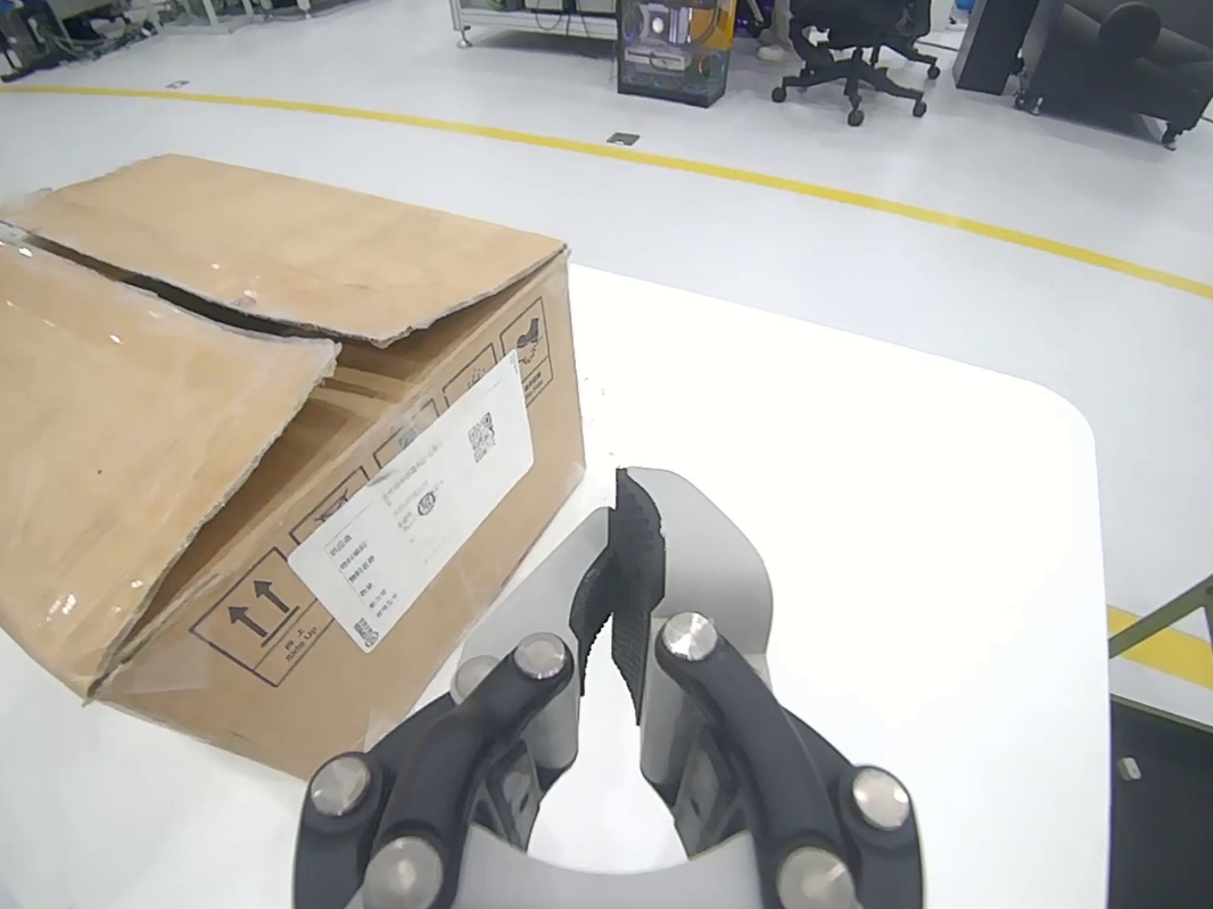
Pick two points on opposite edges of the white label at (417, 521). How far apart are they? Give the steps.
Real size ≈ 12.5 cm
Edges: (324, 607), (527, 421)
Size in pixels = √((527 − 324)² + (607 − 421)²) = 275 px
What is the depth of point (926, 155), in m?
2.09
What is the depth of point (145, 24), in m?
3.53
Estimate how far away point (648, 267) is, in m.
1.62
